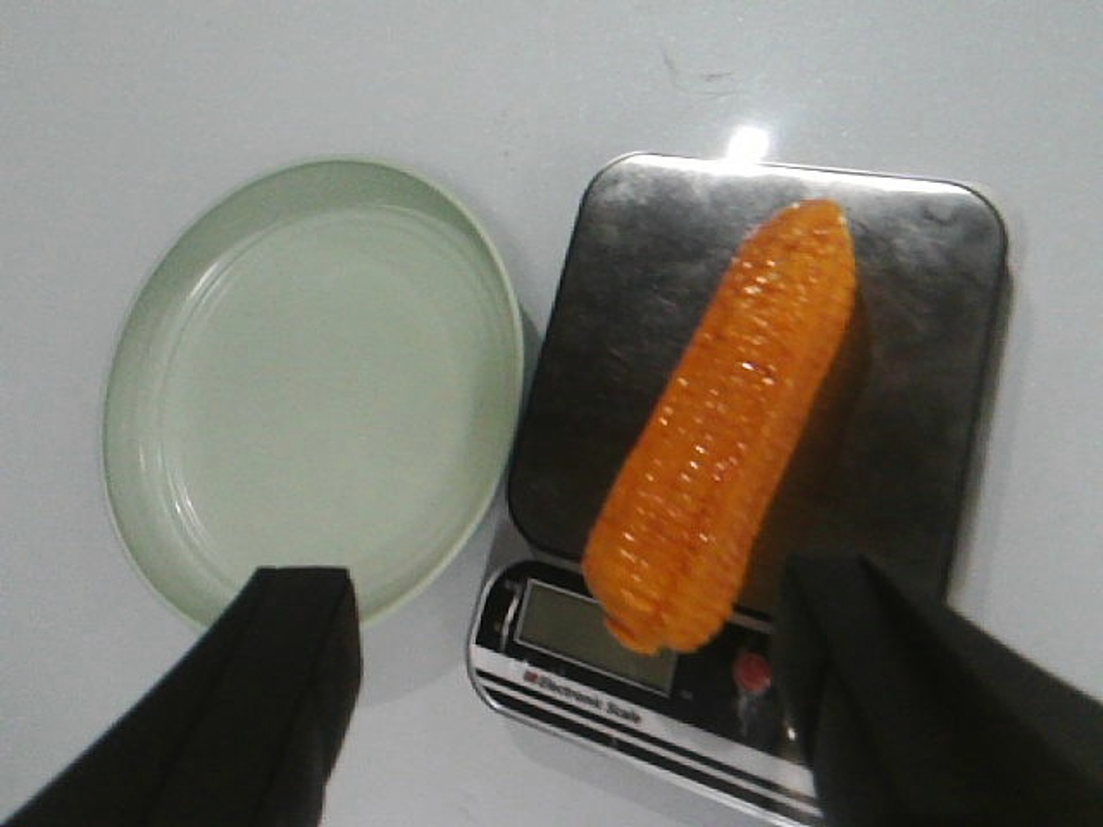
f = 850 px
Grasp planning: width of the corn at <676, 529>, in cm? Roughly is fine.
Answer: 4 cm wide.
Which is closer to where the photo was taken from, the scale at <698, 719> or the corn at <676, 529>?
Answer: The corn is closest.
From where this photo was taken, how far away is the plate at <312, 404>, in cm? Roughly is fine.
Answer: Somewhere near 36 cm.
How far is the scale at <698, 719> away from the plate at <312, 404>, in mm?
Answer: Estimated: 198 mm.
